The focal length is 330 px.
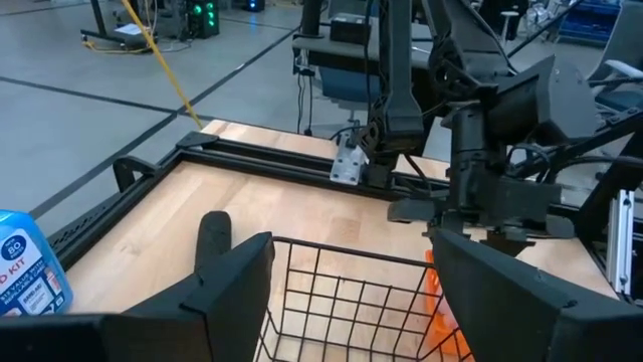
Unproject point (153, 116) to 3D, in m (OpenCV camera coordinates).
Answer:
(-1.322, -0.525, 2.499)

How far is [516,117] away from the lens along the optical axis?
0.283 meters

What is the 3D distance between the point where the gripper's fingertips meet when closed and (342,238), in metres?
0.388

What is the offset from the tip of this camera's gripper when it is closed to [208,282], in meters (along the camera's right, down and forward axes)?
(-0.035, 0.002, -0.041)

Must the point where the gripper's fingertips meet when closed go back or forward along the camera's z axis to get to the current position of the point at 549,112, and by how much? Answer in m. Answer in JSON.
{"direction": "forward", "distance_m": 0.147}

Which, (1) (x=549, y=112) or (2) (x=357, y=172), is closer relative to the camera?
(1) (x=549, y=112)

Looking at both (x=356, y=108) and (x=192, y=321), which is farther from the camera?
(x=356, y=108)

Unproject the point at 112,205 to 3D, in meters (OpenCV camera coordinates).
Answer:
(-0.306, 0.031, 0.465)

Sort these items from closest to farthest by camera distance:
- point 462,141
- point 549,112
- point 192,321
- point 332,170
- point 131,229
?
point 192,321 → point 549,112 → point 462,141 → point 131,229 → point 332,170

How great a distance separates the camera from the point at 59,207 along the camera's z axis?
1.619 m

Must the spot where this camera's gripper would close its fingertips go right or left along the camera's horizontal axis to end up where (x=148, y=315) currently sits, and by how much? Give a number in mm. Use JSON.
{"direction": "left", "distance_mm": 40}

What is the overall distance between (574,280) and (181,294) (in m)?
0.583

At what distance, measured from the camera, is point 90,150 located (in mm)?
2051

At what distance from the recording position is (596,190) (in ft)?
1.709

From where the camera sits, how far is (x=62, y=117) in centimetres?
232.6

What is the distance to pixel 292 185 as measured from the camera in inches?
22.98

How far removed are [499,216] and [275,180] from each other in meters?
0.395

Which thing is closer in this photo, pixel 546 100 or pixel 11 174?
pixel 546 100

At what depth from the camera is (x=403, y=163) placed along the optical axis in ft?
2.252

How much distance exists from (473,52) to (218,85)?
3110 mm

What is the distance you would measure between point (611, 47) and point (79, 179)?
3.491 m

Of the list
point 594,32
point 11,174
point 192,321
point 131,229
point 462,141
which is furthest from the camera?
point 594,32

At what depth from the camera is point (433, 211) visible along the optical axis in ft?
1.039

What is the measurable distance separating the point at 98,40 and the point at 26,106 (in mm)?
1789

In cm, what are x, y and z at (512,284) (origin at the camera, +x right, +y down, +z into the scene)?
(4.0, 2.1, 6.9)

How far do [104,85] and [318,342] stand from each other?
328.3 cm

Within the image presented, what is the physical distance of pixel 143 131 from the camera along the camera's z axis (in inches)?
90.76
